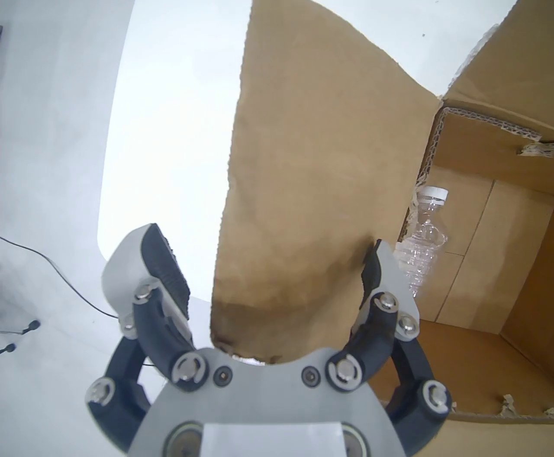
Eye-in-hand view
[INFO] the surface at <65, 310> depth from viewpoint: 46.7 inches
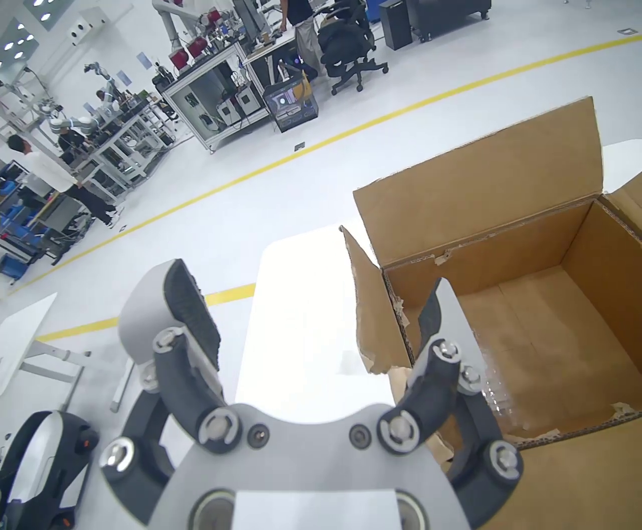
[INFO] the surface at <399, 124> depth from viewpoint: 73.8 inches
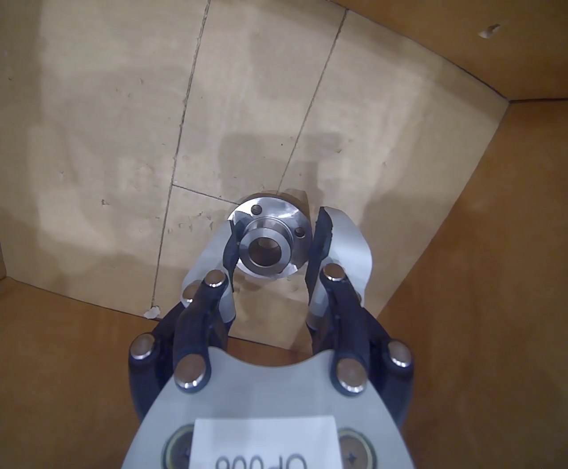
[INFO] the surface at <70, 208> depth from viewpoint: 5.1 inches
